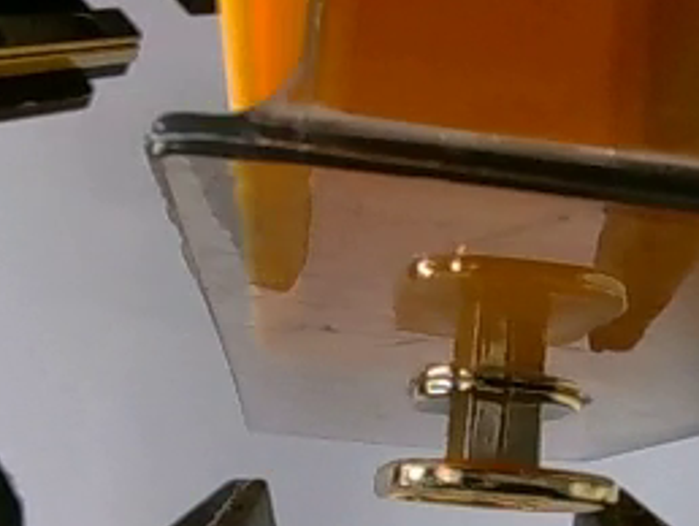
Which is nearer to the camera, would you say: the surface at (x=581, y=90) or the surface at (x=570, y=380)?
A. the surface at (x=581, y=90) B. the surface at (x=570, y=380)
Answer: A.
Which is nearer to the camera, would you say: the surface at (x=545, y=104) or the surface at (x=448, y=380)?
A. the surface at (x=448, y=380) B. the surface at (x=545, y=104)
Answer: B.
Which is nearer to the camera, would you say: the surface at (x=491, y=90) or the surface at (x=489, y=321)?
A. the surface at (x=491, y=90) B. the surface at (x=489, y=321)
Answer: A.
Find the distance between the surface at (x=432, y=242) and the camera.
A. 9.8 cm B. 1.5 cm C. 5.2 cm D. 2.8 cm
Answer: A.
